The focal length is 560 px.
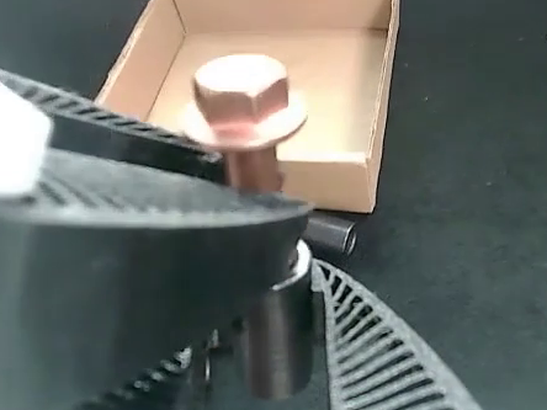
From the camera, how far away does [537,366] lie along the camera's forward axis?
23.2 centimetres

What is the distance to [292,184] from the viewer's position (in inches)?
11.08

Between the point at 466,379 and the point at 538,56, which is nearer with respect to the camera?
the point at 466,379

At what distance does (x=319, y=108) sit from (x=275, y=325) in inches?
9.63

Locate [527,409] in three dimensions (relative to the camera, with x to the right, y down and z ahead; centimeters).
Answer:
(10.0, 8.1, 22.4)

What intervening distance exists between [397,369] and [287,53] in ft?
1.048

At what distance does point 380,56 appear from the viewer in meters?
0.365

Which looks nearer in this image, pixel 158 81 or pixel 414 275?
pixel 414 275

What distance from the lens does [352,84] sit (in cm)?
35.4

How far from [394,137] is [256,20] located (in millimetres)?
149

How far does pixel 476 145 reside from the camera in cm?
30.5

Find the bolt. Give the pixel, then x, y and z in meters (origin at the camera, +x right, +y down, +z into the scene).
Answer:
[245,117], at (-0.005, -0.014, 0.091)

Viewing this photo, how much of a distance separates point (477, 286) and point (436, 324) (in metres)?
0.027

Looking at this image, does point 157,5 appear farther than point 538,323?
Yes

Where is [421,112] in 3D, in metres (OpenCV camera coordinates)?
(0.088, -0.055, 0.329)

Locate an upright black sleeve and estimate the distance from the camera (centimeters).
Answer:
[279,326], 12.0 centimeters

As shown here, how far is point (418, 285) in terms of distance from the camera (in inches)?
10.42

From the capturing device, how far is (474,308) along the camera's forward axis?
0.252m

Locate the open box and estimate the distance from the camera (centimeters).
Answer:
(325,80), 36.0 centimeters

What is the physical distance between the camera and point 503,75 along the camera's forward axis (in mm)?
332
